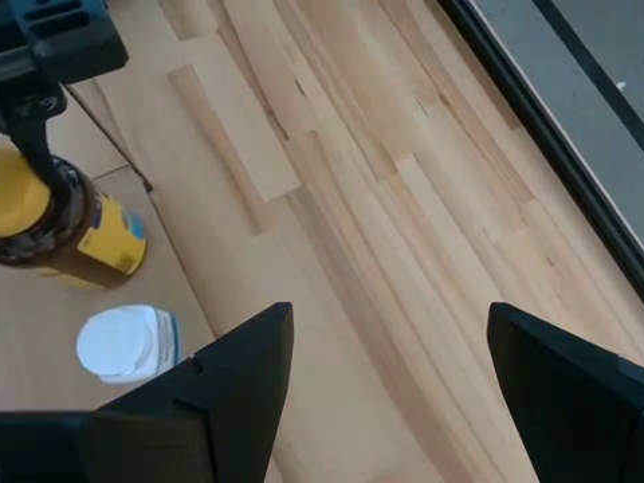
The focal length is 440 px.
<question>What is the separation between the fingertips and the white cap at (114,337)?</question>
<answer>Around 9 inches, I'd say.</answer>
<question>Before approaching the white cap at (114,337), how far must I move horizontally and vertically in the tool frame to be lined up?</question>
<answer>You'd move 6 inches left and 4 inches down.</answer>
